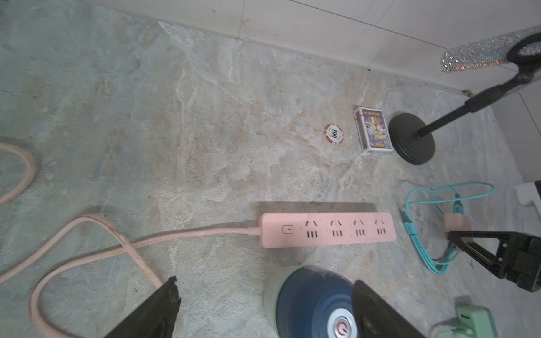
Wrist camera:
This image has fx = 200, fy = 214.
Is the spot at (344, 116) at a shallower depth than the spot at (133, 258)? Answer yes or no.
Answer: no
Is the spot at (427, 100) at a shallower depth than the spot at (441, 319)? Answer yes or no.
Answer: no
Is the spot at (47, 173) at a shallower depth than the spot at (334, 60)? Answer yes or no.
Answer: yes
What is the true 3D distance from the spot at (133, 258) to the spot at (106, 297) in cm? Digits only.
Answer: 5.0
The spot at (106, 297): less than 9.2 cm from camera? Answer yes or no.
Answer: no
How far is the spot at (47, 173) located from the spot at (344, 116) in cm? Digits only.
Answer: 45.5
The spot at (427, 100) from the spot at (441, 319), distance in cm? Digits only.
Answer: 45.1
